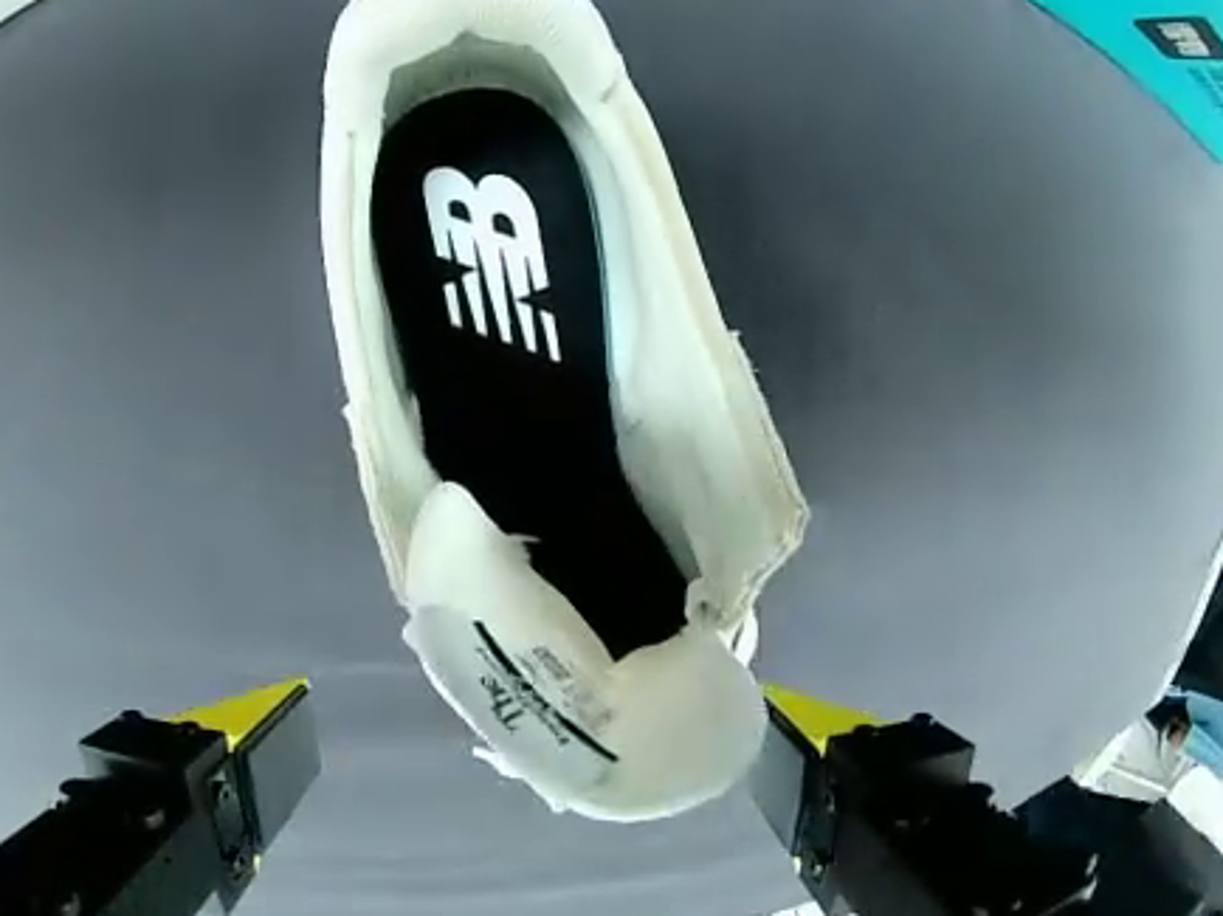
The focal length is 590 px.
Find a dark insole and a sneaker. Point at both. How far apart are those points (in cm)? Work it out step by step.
Dark insole: pixel (477, 212), depth ≈ 14.7 cm
Sneaker: pixel (584, 494), depth ≈ 18.1 cm
Gap across the image ≈ 8.2 cm
Depth gap = 18.1 - 14.7 = 3.4 cm
Straight-line distance = √(gap across the image² + depth gap²) = √(8.2² + 3.4²) = 8.9 cm
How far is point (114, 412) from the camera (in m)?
0.193
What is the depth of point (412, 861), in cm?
30.0
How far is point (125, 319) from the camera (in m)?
0.181
